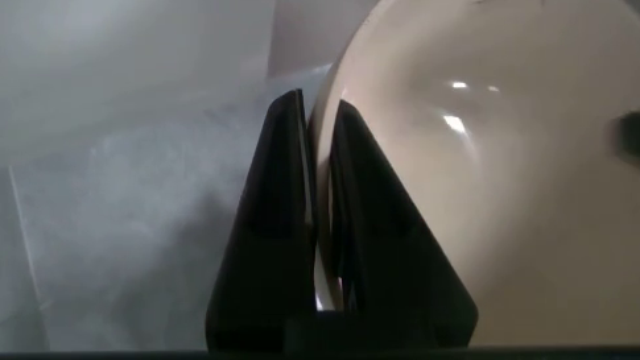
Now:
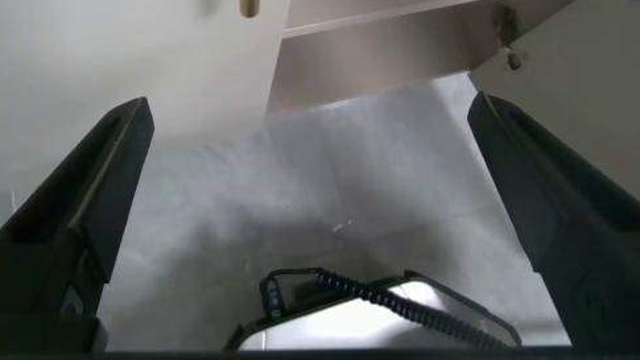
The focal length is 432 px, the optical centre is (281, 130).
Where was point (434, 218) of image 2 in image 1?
hidden
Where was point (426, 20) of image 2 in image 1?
out of view
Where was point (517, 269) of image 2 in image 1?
hidden
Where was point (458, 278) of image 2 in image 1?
hidden
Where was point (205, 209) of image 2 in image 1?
[209, 177]
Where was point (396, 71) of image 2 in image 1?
hidden
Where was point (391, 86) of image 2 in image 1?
hidden
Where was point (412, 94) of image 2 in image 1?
hidden
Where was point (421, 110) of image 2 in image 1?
hidden
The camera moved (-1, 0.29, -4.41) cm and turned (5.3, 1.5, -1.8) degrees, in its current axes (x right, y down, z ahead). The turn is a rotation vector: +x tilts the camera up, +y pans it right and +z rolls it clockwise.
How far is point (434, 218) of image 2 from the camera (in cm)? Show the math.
Same point in image 1: hidden, so can't triangulate
Depth ~ 83.5 cm
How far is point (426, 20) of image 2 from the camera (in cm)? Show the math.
Same point in image 1: out of view, so can't triangulate
Depth ~ 80.7 cm
